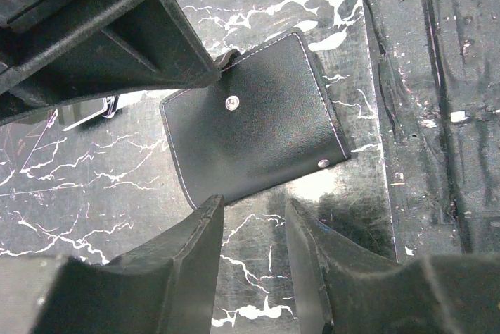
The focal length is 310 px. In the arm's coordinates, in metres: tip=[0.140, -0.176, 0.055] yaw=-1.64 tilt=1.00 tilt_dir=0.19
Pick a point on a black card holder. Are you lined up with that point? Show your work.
Black card holder: at (255, 133)
Going straight down, the gripper lands at: (279, 201)
Offset right in the image ≈ -0.009 m
Offset up in the image ≈ 0.039 m
Image right, in the arm's axes = (cos(yaw), sin(yaw)) = (cos(-1.64), sin(-1.64)) = (-0.069, -0.998)
Image up, in the arm's axes = (-sin(yaw), cos(yaw)) = (0.998, -0.069)
Move = offset right * image right + offset up * image up = -0.009 * (-0.069, -0.998) + 0.039 * (0.998, -0.069) = (0.040, 0.006) m
Goal = tip + move = (0.140, -0.176) + (0.040, 0.006) = (0.180, -0.170) m
Length of the move = sqrt(0.040^2 + 0.006^2) = 0.040 m
Lined up (within 0.02 m)? 0.040 >= 0.02, so no
